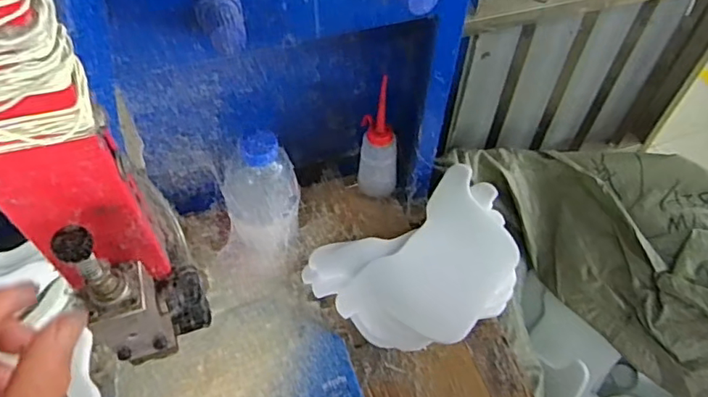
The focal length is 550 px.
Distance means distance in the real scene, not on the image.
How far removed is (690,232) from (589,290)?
17.1cm

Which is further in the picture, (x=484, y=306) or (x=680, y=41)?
(x=680, y=41)

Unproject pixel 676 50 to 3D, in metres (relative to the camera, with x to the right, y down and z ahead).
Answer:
(0.532, -0.245, 0.900)

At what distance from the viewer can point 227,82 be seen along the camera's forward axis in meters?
0.633

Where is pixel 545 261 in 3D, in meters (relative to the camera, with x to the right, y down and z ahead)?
(0.303, 0.099, 0.862)

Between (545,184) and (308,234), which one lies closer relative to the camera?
(308,234)

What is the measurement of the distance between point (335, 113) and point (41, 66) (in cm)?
52.8

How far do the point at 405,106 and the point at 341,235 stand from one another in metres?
0.192

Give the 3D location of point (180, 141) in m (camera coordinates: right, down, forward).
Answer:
(-0.214, -0.070, 0.675)

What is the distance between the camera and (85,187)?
0.894ft

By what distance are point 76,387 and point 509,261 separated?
506 mm

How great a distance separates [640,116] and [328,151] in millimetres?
635

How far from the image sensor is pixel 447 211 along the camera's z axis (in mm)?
668

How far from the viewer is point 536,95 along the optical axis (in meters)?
0.921

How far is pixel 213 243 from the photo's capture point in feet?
2.306

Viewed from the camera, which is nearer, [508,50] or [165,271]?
[165,271]

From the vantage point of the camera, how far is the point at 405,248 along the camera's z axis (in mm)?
646

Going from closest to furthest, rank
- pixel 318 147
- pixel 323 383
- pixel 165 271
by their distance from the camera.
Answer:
pixel 165 271 < pixel 323 383 < pixel 318 147

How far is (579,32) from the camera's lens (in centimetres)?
79.9

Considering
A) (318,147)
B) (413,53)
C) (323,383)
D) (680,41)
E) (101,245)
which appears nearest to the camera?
(101,245)

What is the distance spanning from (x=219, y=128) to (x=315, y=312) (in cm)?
25.6

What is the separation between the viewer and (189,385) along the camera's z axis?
23.07 inches

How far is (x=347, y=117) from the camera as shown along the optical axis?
2.443 ft
